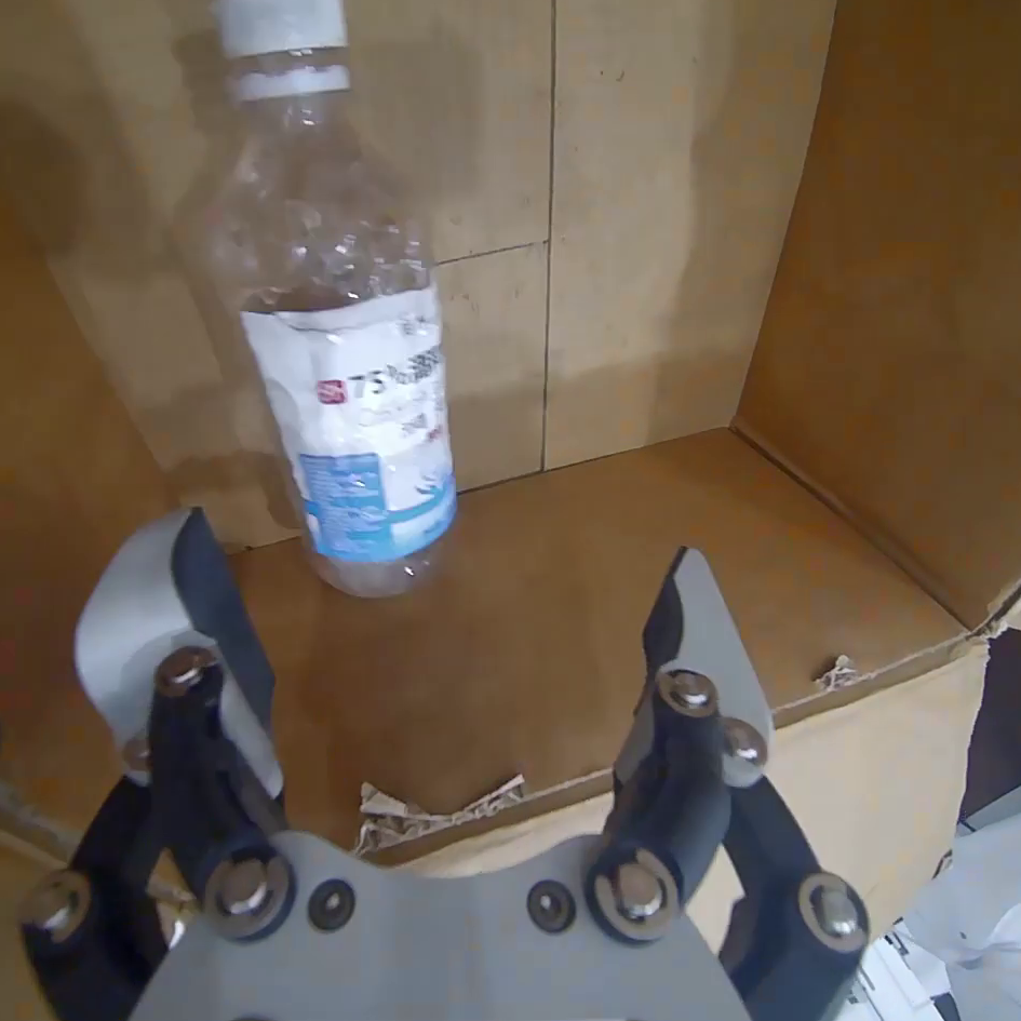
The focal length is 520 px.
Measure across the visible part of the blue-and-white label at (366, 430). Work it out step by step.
Actual size ≈ 5.5 cm
Edge pixels: (283, 442), (447, 419)
Apparent size = √((447 - 283)² + (442 - 419)²) = 166 px
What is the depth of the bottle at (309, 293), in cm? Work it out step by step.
Actual size ≈ 5.7 cm
Edge pixels: (239, 318), (428, 253)
Apparent size = √((428 - 239)² + (318 - 253)²) = 200 px
Depth = focal length · actual size / apparent size = 520 · 5.7 / 200 = 14.8 cm
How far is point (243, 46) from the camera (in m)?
0.118
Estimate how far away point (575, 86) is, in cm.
17.1
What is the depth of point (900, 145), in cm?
16.3
